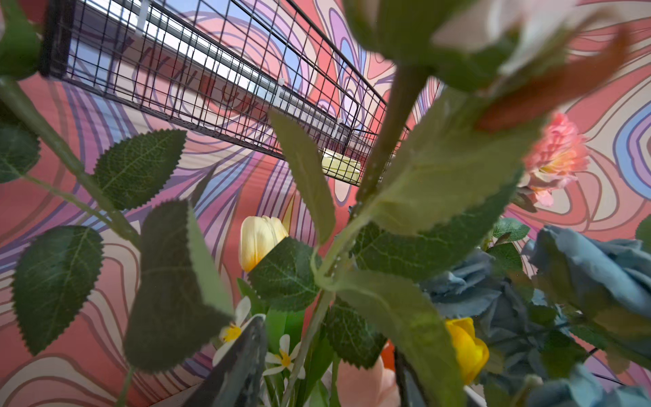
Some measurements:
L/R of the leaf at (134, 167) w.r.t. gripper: left
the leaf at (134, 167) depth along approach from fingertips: 4.1 cm
